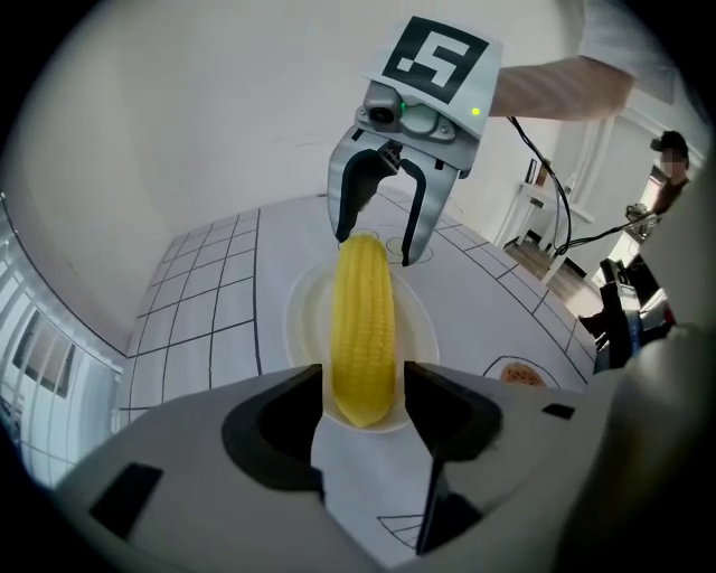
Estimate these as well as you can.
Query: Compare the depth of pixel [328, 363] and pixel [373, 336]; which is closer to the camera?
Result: Pixel [373, 336].
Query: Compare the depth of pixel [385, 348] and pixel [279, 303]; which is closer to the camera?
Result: Pixel [385, 348].
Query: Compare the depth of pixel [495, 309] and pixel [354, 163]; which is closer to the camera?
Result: Pixel [354, 163].
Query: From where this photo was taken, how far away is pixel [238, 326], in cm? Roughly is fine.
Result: ~15 centimetres.
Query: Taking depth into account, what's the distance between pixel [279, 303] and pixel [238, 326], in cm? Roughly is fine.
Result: ~5 centimetres.
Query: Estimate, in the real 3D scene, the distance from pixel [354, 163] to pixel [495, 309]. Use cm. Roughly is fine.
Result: ~22 centimetres.
